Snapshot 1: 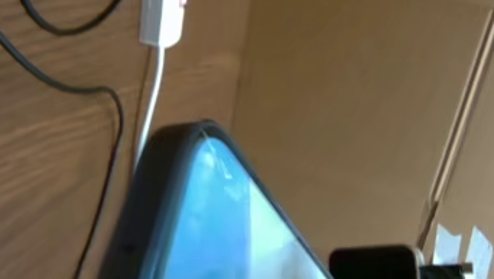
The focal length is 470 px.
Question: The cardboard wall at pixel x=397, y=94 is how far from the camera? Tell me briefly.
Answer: Estimated at 0.88 m.

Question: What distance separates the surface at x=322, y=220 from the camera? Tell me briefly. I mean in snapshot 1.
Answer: 1.00 m.

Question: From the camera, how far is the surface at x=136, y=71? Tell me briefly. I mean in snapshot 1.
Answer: 0.51 m or so.

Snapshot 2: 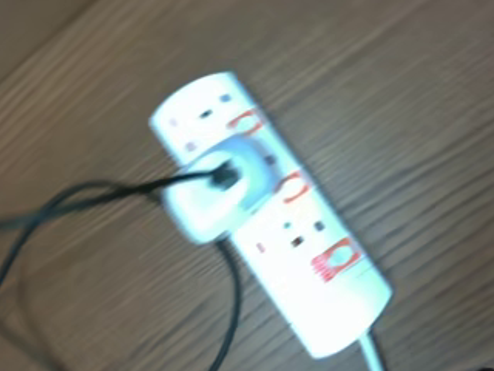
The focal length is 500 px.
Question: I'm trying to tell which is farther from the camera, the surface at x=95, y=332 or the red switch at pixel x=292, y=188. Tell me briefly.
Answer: The surface at x=95, y=332 is further away.

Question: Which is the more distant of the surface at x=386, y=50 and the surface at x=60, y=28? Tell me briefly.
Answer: The surface at x=60, y=28, by depth.

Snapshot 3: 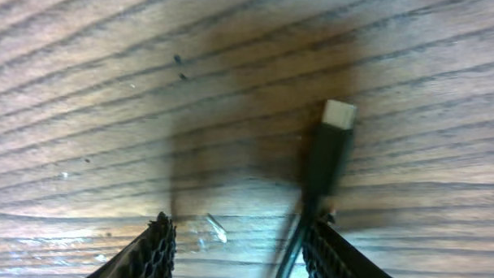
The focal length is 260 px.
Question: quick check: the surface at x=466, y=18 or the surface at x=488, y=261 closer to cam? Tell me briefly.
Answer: The surface at x=466, y=18 is in front.

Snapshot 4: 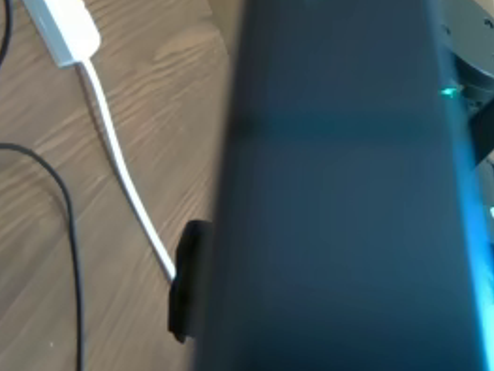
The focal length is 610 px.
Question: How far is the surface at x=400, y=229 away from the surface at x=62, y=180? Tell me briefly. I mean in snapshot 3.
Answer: Straight line: 0.13 m.

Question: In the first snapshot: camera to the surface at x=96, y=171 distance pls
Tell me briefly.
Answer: 0.47 m or so.

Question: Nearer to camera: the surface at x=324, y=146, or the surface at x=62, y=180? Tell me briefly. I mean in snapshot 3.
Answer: The surface at x=324, y=146 sits closer.

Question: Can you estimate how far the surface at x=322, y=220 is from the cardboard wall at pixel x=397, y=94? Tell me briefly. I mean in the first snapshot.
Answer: Best guess: 0.31 m.

